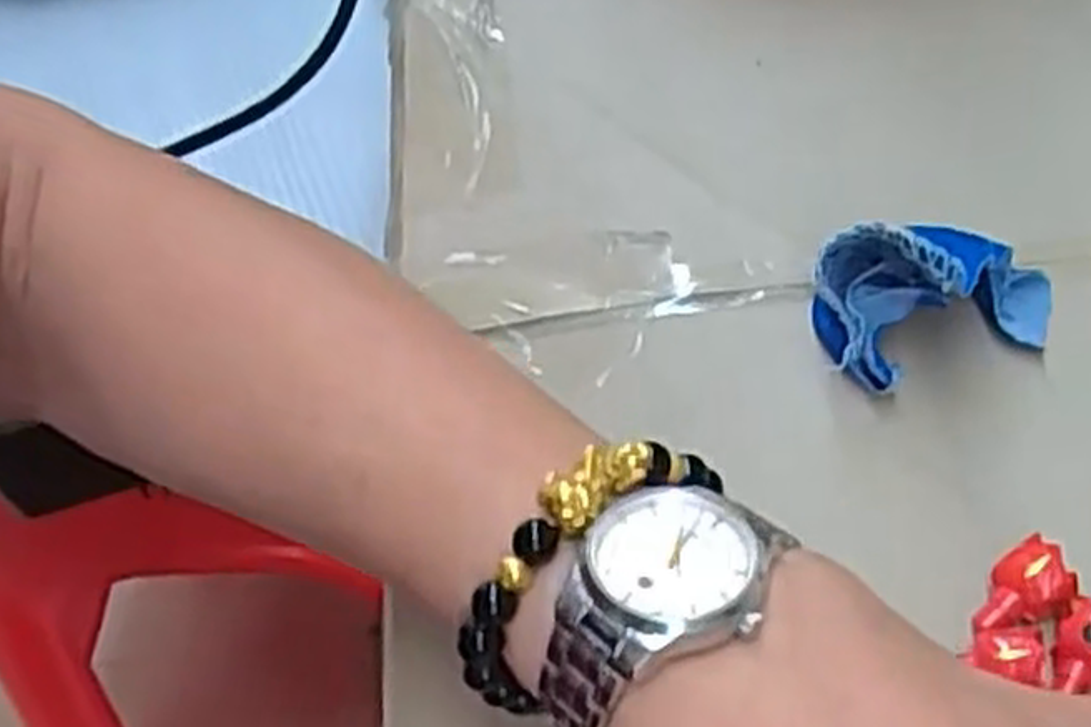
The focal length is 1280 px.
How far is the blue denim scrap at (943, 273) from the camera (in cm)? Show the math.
Endpoints: (810, 305), (1053, 305)
True size ≈ 6.2 cm
Size in pixels = 1053 - 810 = 243 px
Distance from the camera = focal length · true size / size in pixels = 1280 · 6.2 / 243 = 32.7 cm
